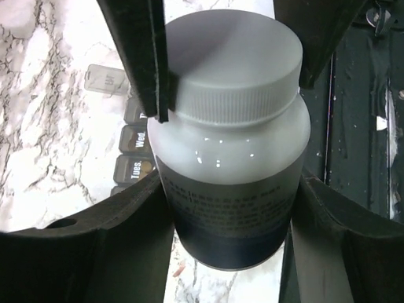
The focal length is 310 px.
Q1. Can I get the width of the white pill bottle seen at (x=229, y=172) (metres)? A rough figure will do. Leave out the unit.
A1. 0.05

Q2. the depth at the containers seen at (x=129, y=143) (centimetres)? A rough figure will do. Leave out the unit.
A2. 28

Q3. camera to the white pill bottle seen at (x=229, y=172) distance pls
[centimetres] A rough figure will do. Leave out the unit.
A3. 8

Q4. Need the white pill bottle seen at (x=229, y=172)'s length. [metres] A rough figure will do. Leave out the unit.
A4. 0.09

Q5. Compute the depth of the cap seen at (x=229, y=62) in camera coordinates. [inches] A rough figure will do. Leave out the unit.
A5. 3

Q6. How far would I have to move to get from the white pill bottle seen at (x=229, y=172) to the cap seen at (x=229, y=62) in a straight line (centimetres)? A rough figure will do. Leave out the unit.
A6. 3

